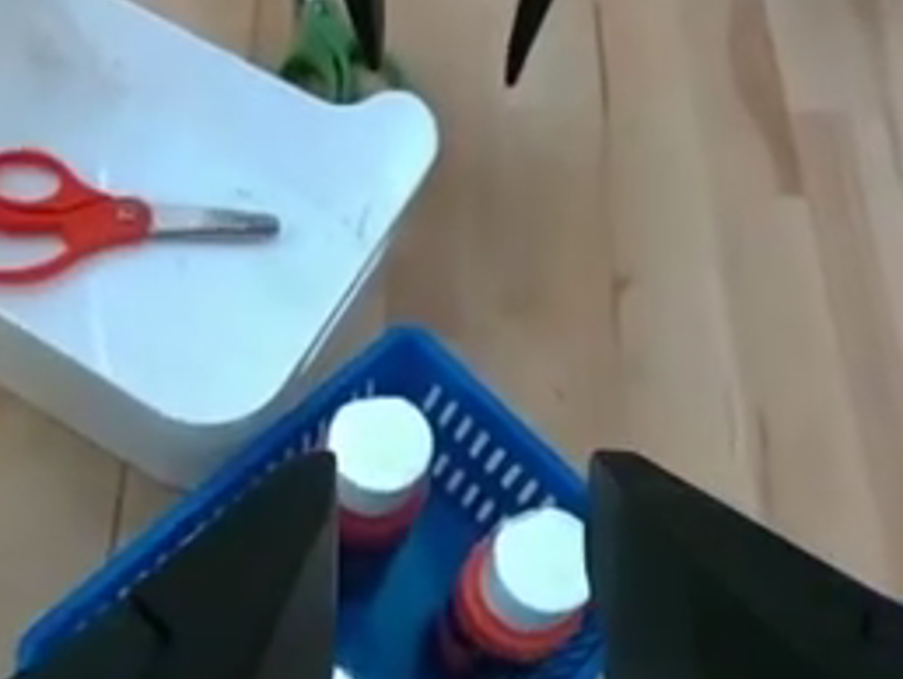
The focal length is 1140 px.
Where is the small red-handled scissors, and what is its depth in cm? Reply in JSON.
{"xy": [96, 218], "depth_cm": 40.8}
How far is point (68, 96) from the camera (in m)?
0.439
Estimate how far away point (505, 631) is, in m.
0.288
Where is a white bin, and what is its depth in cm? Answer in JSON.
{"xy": [159, 344], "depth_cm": 39.7}
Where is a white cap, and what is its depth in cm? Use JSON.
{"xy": [533, 582], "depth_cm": 27.6}
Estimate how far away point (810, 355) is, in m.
0.438
